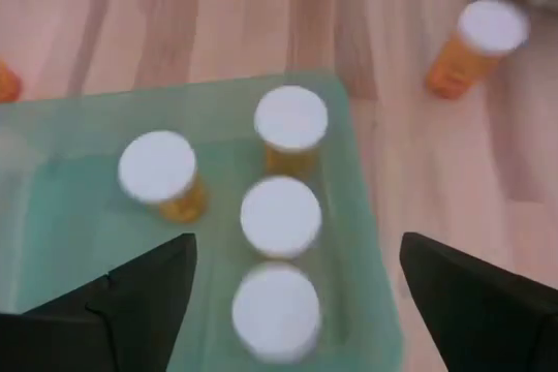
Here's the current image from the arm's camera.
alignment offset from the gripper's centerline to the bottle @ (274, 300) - Left by 0.01m, then down by 0.05m.
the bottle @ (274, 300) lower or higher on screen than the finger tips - Lower.
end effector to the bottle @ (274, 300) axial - 0.04m.
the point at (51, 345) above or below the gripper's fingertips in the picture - Below.
